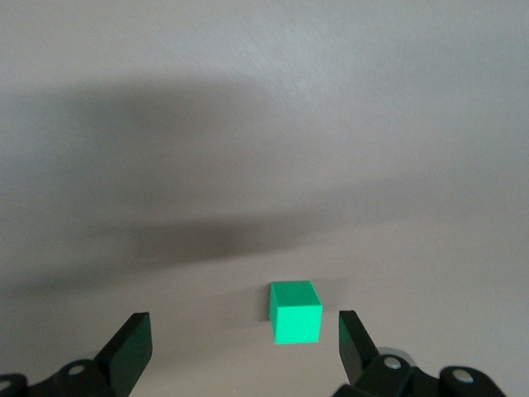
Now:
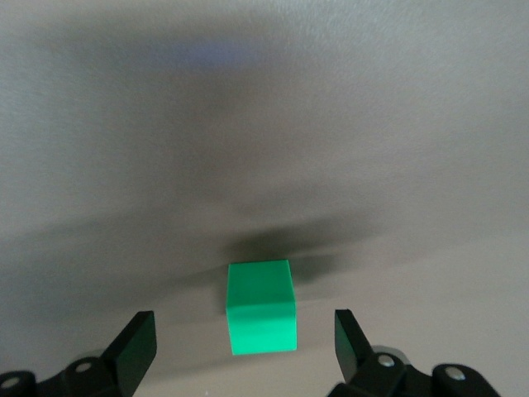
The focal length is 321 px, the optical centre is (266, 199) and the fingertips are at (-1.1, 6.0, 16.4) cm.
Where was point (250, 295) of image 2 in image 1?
[290, 300]
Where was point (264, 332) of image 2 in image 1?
[299, 325]
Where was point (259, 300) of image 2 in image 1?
[296, 303]
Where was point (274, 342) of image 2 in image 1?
[304, 333]
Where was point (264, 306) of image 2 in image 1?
[300, 306]
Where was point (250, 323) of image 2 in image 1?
[290, 318]
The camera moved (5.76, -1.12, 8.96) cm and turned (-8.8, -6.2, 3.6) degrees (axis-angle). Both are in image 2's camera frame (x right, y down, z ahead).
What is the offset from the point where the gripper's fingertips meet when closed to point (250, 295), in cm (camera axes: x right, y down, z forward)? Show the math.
Same point in image 1: (290, 300)
Lens distortion: small
With the camera's turn undone = (290, 300) rotated by (8.8, 6.2, -3.6) degrees = (329, 246)
Parallax in x = 329 - 250 = 79 px
Pixels from centre = 329 - 266 = 63 px
Depth = (focal length * move right - pixels from centre * move ahead) / parallax = (321 * 5.76 - 63 * 8.96) / 79 = (1848.96 - 564.48) / 79 = 1284.48 / 79 = 16.3 cm
Right of the camera = (x - centre x) * depth / focal length = (250 - 266) * 16.3 / 321 = -0.8 cm
Down from the camera = (y - centre y) * depth / focal length = (295 - 199) * 16.3 / 321 = 4.9 cm
Offset = (right, down, depth) - fingertips = (-0.8, 4.9, 16.3) - (-1.1, 6.0, 16.4) = (0.3, -1.1, -0.1) cm
Would the fingertips close on that exact spot? maybe
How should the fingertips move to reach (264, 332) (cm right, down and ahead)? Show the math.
Same point in image 1: (299, 325)
Lens distortion: small
With the camera's turn undone = (299, 325) rotated by (8.8, 6.2, -3.6) degrees = (338, 269)
Parallax in x = 338 - 264 = 74 px
Pixels from centre = 338 - 266 = 72 px
Depth = (focal length * move right - pixels from centre * move ahead) / parallax = (321 * 5.76 - 72 * 8.96) / 74 = (1848.96 - 645.12) / 74 = 1203.84 / 74 = 16.3 cm
Right of the camera = (x - centre x) * depth / focal length = (264 - 266) * 16.3 / 321 = -0.1 cm
Down from the camera = (y - centre y) * depth / focal length = (332 - 199) * 16.3 / 321 = 6.8 cm
Offset = (right, down, depth) - fingertips = (-0.1, 6.8, 16.3) - (-1.1, 6.0, 16.4) = (1.0, 0.8, -0.1) cm
Would the fingertips close on that exact spot? yes
